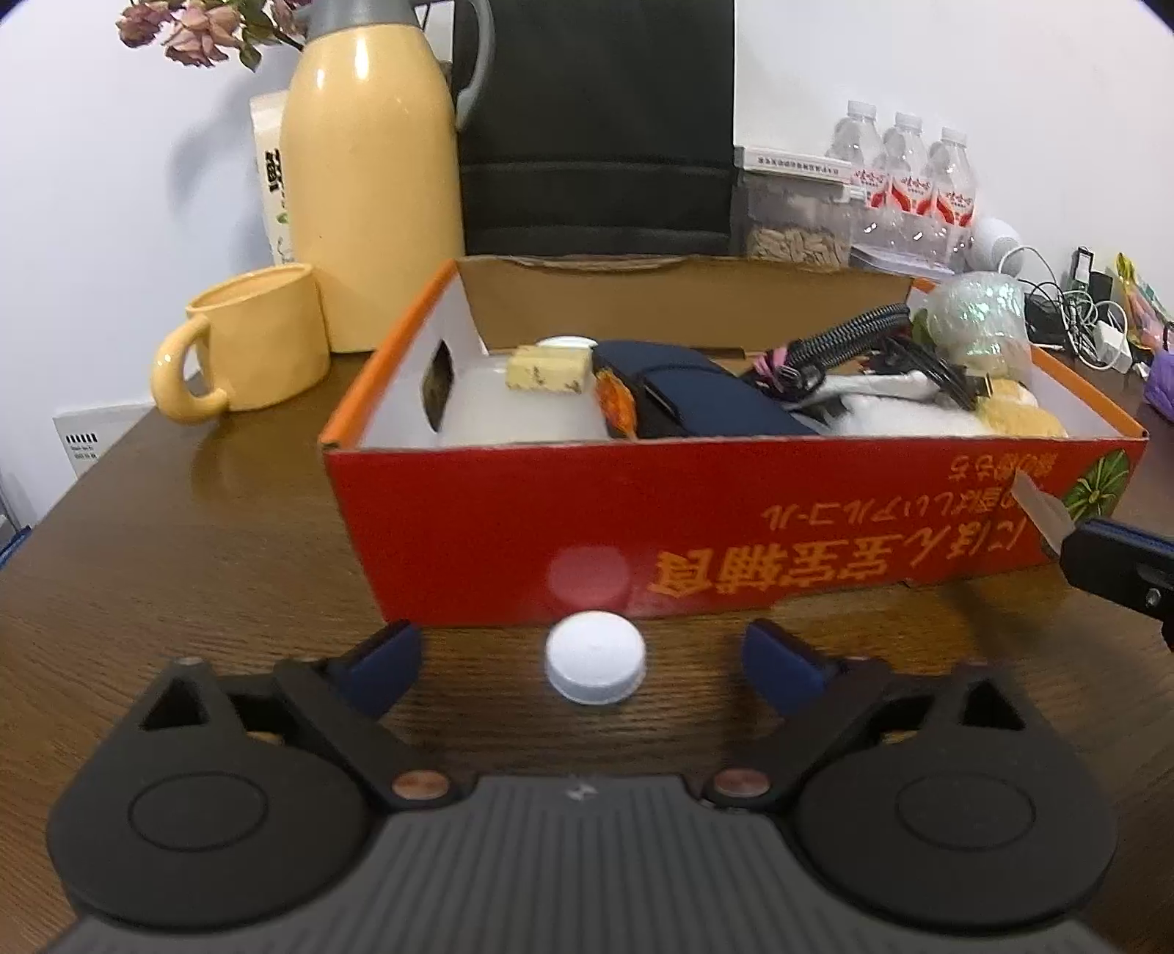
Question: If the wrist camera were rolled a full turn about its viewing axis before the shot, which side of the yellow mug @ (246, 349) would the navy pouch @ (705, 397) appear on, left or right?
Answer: Right.

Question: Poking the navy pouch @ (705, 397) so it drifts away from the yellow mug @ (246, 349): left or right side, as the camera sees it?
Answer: Left.

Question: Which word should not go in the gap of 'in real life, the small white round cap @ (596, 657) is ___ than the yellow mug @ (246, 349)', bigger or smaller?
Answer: Bigger.

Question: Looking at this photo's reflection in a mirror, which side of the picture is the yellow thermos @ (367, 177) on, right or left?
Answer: Right.

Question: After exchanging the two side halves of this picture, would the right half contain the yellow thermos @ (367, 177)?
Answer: Yes.

